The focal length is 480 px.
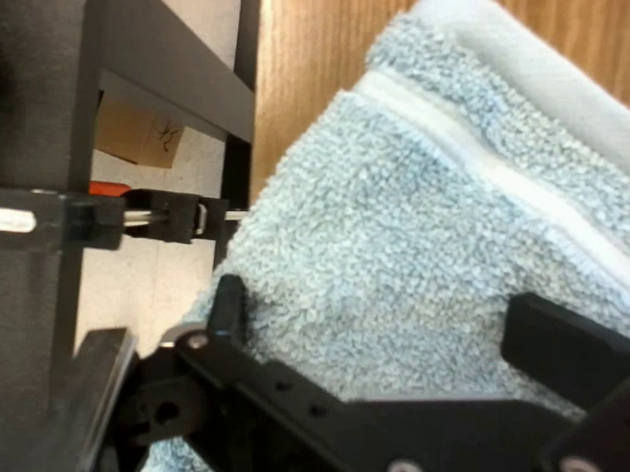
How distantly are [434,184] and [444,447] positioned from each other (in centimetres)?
8.7

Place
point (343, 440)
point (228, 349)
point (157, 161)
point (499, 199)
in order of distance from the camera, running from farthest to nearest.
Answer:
point (157, 161) → point (499, 199) → point (228, 349) → point (343, 440)

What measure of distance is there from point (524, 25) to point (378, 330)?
0.110 m

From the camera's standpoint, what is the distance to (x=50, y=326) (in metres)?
0.183

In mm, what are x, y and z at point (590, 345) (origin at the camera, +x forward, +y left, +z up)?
(116, -65, -26)

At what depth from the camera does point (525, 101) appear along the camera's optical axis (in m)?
0.147

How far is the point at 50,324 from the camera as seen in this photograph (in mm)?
183

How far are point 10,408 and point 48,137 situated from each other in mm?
107

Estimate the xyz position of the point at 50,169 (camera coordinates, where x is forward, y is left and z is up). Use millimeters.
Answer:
(177, 99, 25)

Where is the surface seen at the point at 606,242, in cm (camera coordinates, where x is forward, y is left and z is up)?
(14.2, -8.4, -0.2)

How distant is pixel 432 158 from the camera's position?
5.85 inches

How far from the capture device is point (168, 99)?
0.424m

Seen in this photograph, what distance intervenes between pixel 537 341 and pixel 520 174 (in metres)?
0.050

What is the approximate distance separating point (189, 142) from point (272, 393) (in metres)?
0.713

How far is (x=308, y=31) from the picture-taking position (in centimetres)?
16.8

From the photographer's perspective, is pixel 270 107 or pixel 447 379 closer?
pixel 447 379

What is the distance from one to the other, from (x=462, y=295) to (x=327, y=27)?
0.101 meters

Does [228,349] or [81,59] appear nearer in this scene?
[228,349]

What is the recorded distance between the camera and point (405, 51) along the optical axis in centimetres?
15.2

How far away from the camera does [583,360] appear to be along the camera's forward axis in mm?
118

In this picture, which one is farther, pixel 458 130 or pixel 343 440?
pixel 458 130

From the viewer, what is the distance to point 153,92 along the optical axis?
396 mm

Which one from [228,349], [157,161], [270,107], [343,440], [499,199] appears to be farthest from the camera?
[157,161]
